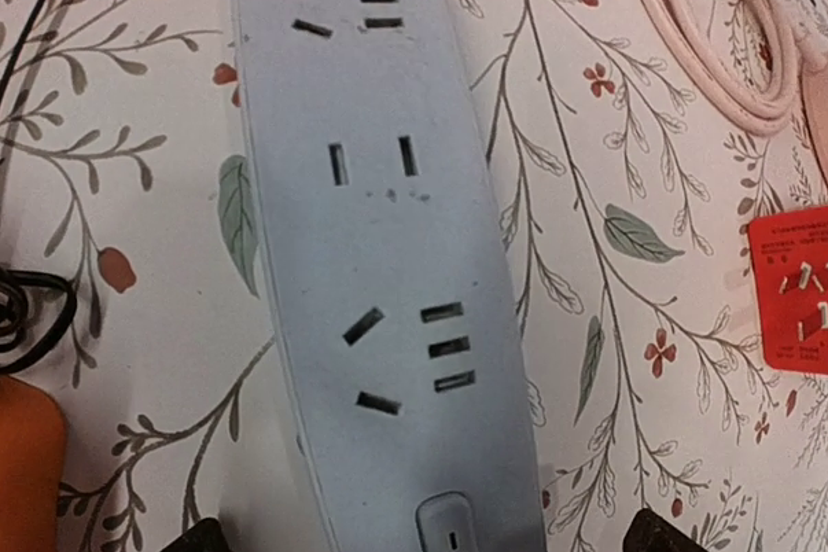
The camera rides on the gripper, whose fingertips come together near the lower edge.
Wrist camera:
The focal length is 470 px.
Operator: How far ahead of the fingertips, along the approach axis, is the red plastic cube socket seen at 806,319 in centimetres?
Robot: 5.1 cm
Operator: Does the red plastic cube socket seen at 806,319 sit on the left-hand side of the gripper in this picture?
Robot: no
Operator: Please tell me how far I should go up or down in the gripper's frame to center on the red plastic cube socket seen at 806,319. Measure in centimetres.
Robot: 2.9 cm up
